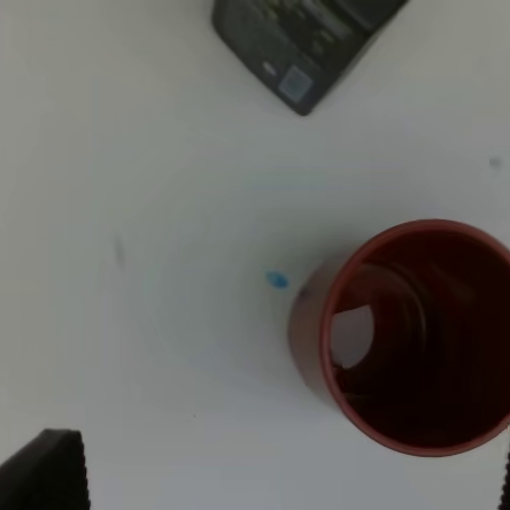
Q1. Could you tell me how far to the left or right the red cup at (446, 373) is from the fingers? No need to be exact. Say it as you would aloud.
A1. Right by seven centimetres.

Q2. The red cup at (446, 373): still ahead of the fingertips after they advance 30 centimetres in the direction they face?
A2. No.

